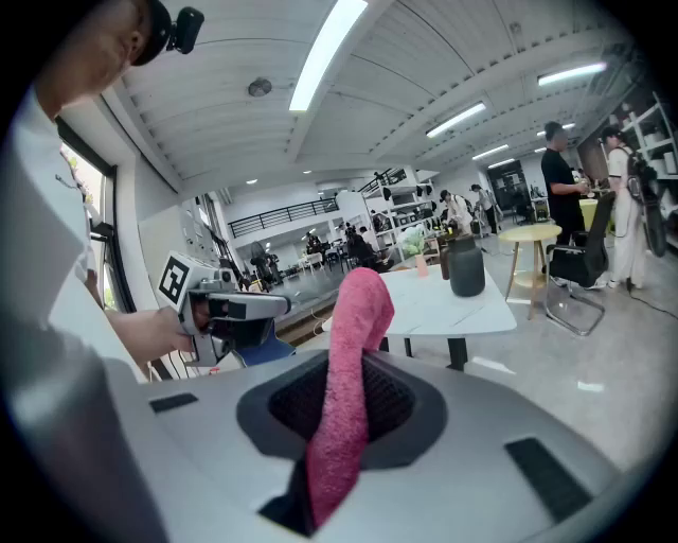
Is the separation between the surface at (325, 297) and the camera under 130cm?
No
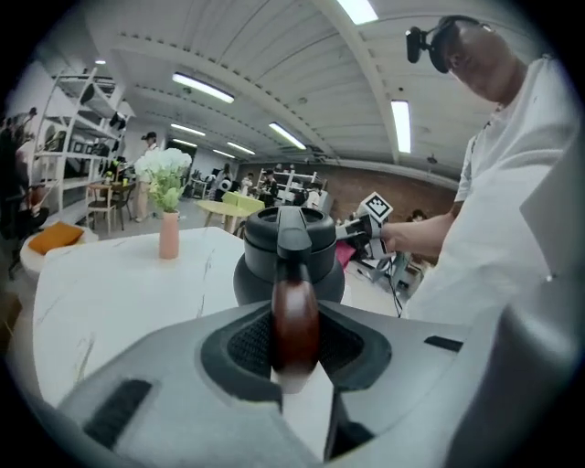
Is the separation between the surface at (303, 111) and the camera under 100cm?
No
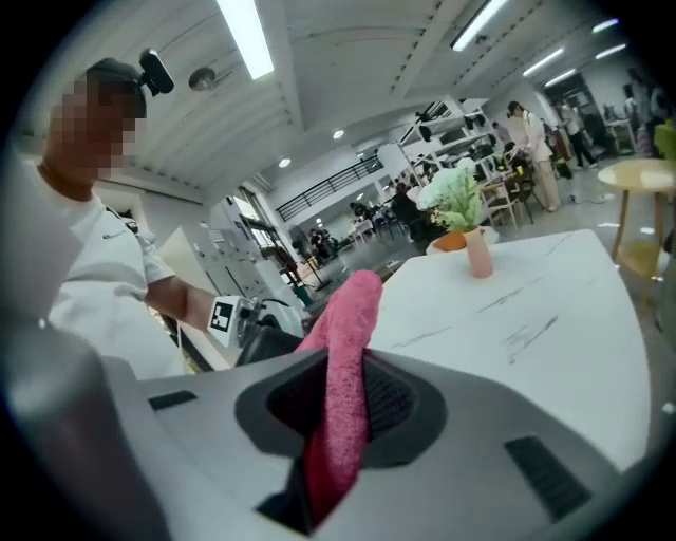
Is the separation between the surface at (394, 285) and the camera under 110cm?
Yes
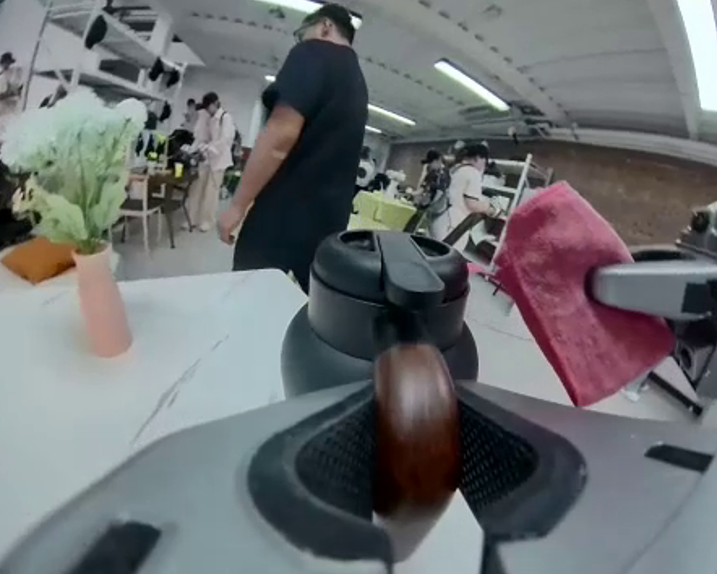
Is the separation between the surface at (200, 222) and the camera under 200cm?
No
